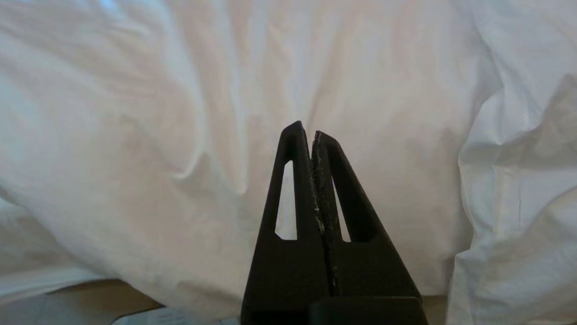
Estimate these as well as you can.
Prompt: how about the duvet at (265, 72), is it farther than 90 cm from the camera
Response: no

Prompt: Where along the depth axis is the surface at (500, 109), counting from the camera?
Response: about 33.7 cm

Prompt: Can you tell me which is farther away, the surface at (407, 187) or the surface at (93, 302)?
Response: the surface at (93, 302)

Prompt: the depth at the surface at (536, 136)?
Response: about 32.5 cm

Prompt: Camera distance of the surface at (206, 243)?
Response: about 40.9 cm

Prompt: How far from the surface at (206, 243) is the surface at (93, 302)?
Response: about 77.5 cm

